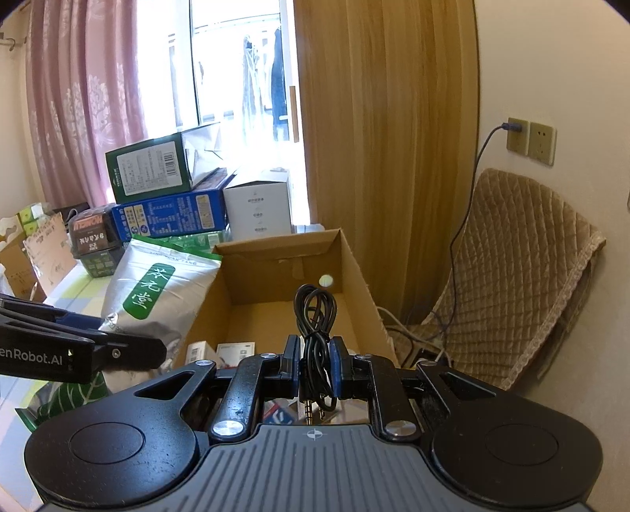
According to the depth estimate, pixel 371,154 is 717 mm from the camera.
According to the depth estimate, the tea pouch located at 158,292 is 172 mm from the camera.
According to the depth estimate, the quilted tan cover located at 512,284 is 552 mm from the camera.
